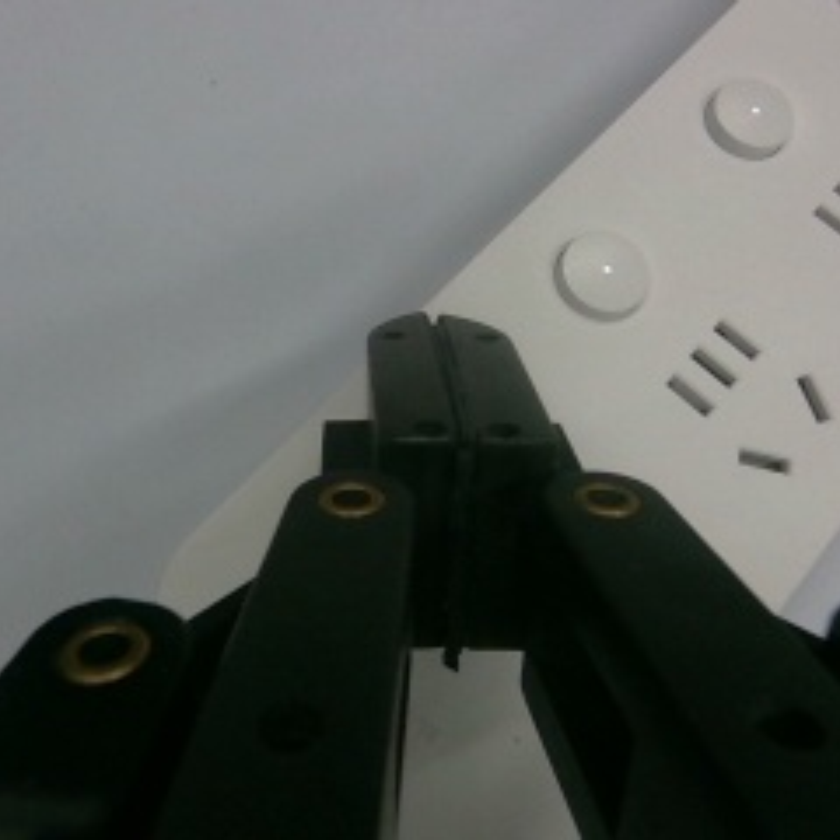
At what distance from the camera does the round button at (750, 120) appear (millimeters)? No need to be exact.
I'd estimate 129 mm.
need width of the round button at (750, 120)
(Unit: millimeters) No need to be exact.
Around 15 mm, I'd say.
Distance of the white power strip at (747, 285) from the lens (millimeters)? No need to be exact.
Its depth is about 121 mm.
